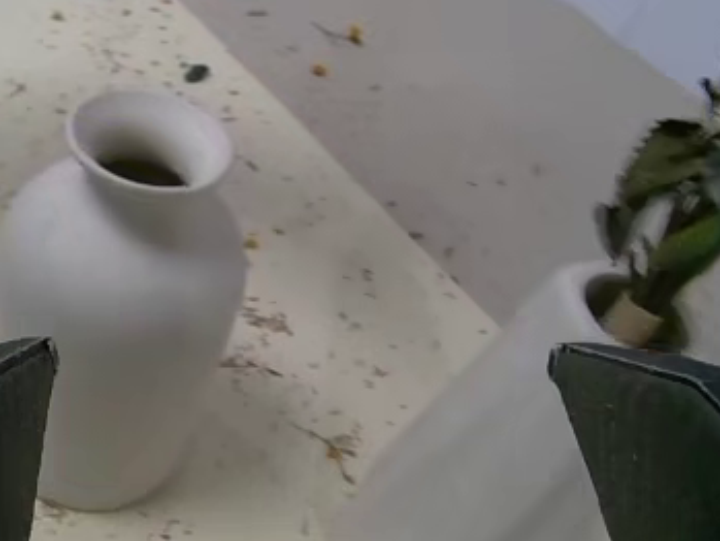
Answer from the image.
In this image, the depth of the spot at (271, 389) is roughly 13 in.
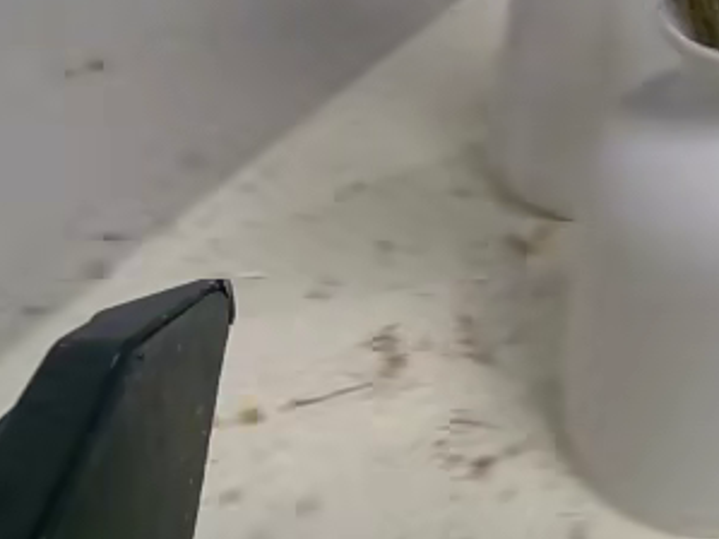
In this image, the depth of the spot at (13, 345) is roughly 13 in.
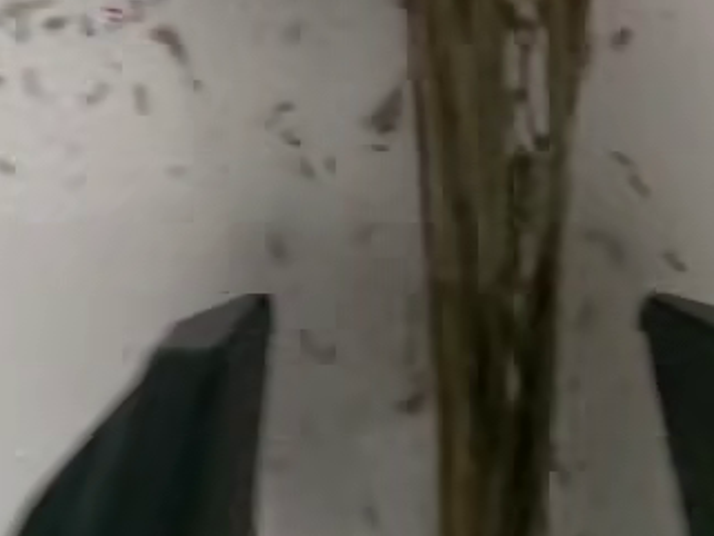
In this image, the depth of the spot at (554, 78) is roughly 4 in.
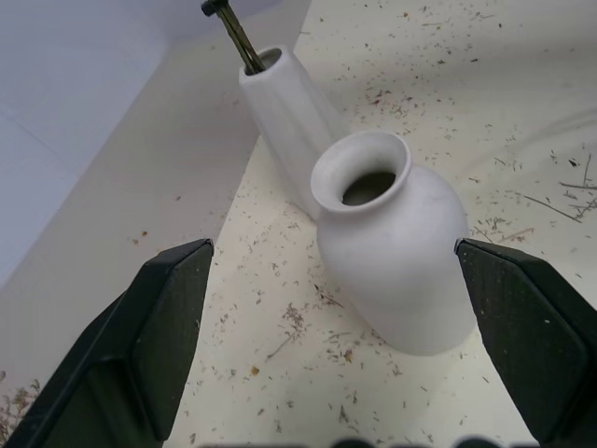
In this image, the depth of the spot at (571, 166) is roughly 10 in.
